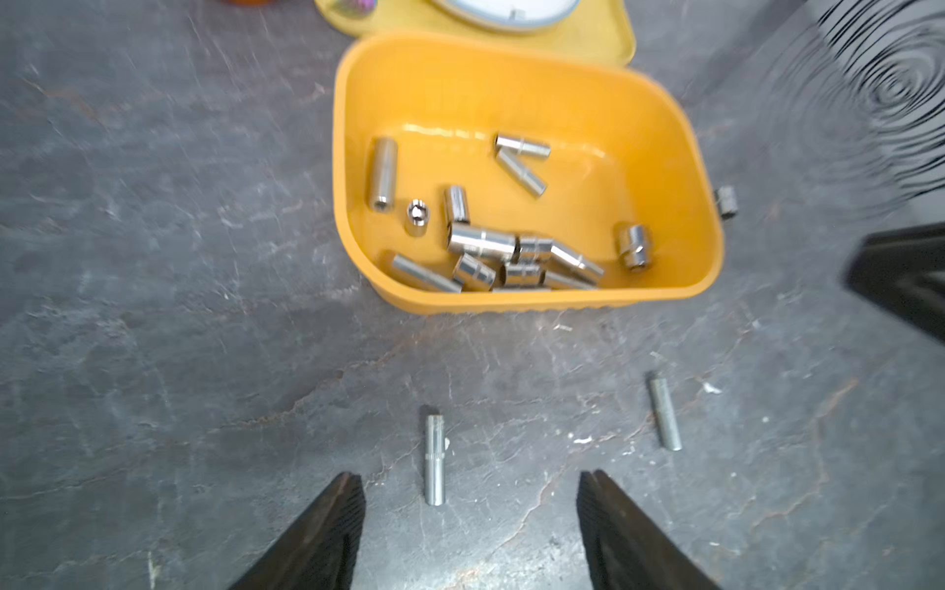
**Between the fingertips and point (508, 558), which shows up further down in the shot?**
point (508, 558)

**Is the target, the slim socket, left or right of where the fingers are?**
left

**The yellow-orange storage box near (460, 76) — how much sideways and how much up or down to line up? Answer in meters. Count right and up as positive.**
-0.006, +0.113

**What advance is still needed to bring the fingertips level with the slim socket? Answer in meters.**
0.070

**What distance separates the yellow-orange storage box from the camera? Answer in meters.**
0.226

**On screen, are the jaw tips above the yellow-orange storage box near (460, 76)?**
no

